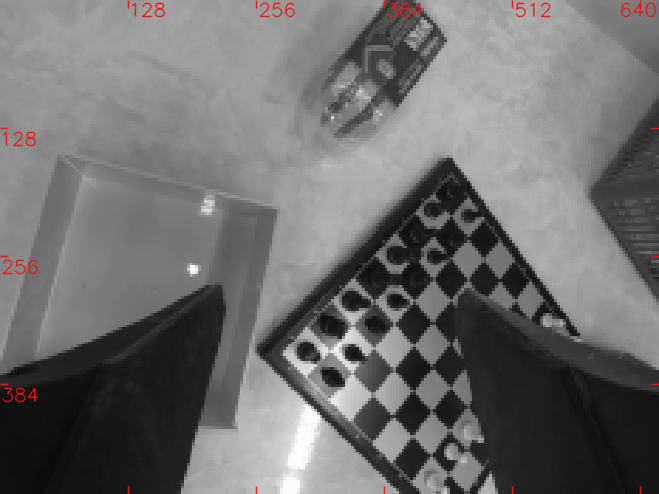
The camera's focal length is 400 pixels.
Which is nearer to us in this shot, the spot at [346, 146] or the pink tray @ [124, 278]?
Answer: the pink tray @ [124, 278]
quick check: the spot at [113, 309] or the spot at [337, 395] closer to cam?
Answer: the spot at [113, 309]
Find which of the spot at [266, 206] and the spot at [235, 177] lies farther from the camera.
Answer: the spot at [235, 177]
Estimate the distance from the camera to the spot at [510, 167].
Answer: 0.481 metres
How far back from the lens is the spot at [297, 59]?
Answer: 0.385 metres
